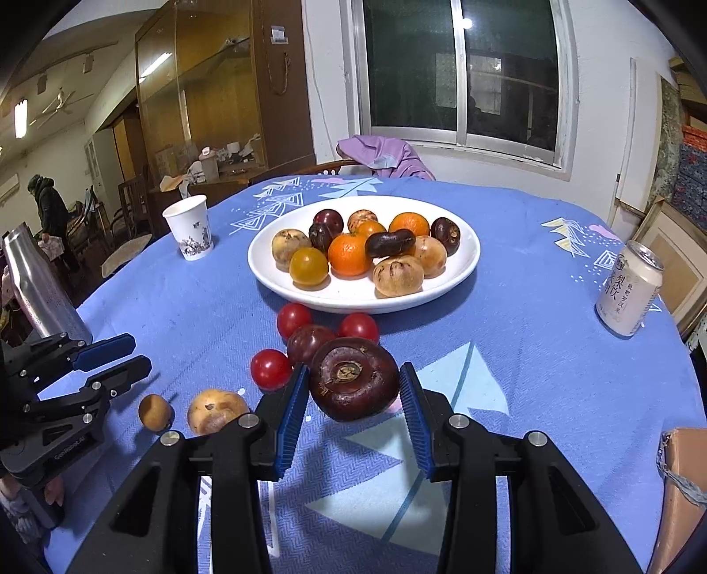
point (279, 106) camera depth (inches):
40.1
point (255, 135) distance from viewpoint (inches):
47.7
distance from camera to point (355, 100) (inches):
47.1
